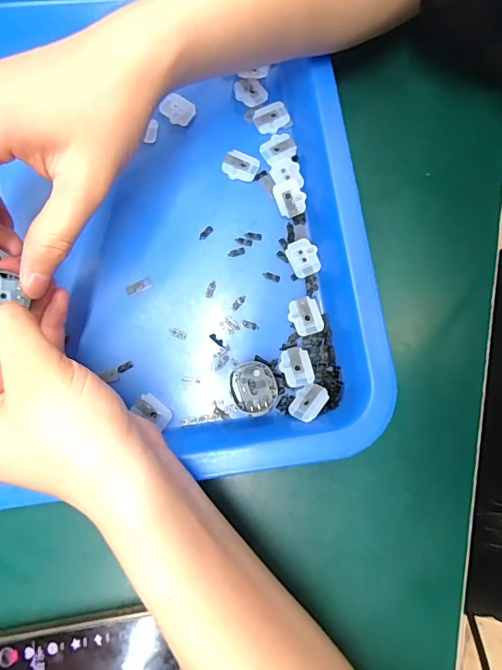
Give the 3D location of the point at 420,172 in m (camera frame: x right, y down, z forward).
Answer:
(0.106, -0.103, 0.275)

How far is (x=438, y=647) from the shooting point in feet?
0.761

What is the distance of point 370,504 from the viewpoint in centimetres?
24.4

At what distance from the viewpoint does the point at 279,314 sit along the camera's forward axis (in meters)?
0.257

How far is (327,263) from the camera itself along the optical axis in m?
0.262

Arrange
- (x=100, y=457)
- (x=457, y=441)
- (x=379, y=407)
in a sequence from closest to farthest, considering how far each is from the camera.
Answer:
(x=100, y=457)
(x=379, y=407)
(x=457, y=441)

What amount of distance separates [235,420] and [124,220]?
0.135 meters

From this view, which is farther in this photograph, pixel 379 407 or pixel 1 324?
pixel 379 407

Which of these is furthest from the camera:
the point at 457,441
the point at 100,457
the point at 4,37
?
the point at 4,37

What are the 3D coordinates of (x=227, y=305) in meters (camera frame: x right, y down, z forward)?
(-0.014, -0.018, 0.256)

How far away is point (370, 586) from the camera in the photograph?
0.787ft

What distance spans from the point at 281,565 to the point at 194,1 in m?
0.277

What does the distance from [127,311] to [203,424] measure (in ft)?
0.258

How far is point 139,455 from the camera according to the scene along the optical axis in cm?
17.6

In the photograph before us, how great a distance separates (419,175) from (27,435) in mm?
260

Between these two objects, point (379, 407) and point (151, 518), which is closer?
point (151, 518)

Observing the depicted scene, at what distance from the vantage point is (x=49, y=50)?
0.171 meters

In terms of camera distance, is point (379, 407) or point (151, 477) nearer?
point (151, 477)

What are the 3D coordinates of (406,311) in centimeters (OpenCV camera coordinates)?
(9.4, -1.6, 27.0)

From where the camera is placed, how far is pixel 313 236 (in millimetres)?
264

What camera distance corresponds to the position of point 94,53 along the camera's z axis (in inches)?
6.71

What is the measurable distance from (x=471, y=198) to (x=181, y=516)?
24.4 cm

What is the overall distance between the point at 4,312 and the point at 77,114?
0.085 metres
